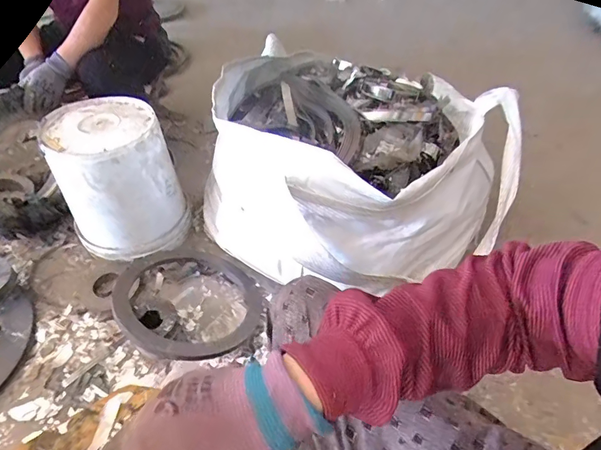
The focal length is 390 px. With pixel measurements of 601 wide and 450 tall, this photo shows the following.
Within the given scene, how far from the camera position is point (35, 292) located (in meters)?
1.034

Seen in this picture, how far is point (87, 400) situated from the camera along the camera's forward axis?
0.859 m

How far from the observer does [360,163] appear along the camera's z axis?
0.870 metres

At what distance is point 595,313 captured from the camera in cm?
24.6

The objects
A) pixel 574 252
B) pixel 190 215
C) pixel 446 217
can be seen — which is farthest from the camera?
pixel 190 215

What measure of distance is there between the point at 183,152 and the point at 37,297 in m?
0.740

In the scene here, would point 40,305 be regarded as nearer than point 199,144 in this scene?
Yes

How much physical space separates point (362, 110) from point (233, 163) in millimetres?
327

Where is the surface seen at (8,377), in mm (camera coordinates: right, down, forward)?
(-663, 345, 890)

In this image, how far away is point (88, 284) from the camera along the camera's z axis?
1055mm

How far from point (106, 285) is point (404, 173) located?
830mm

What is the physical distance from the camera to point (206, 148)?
4.884ft

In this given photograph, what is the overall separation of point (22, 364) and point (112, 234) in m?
0.356

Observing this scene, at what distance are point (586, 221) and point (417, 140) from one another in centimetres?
88.9

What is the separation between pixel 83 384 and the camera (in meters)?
0.876

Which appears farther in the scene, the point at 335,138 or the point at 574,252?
the point at 335,138

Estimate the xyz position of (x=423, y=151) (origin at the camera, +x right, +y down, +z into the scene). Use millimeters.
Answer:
(291, -173, 925)

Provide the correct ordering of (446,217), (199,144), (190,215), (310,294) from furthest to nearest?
(199,144) > (190,215) > (446,217) > (310,294)

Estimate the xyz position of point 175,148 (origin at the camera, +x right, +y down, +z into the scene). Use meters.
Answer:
(-0.499, -0.306, 1.566)

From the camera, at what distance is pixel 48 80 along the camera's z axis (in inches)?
41.22

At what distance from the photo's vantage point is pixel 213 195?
1.153 meters

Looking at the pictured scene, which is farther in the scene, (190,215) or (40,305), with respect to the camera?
(190,215)

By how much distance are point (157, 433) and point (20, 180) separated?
136.8cm
